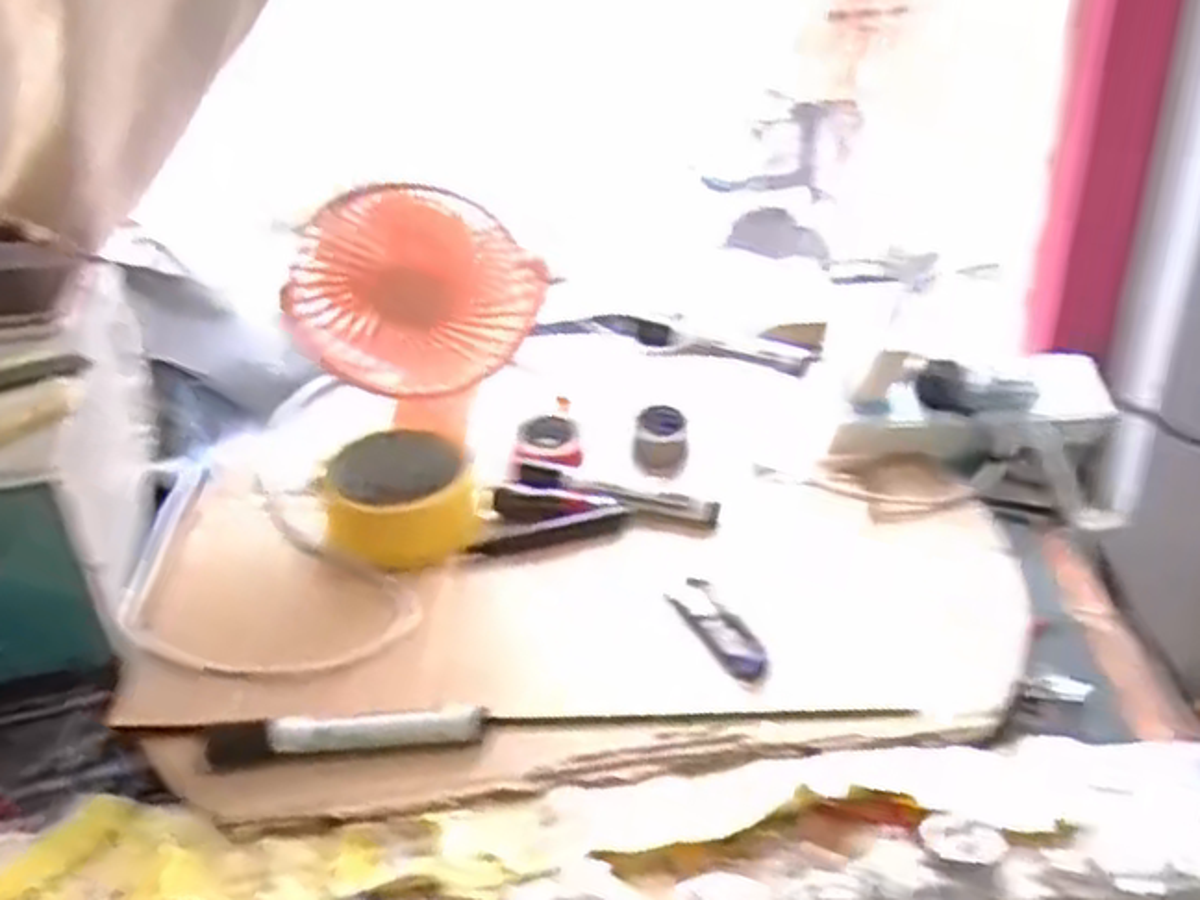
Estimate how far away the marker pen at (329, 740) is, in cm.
56.2
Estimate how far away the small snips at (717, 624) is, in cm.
62.5
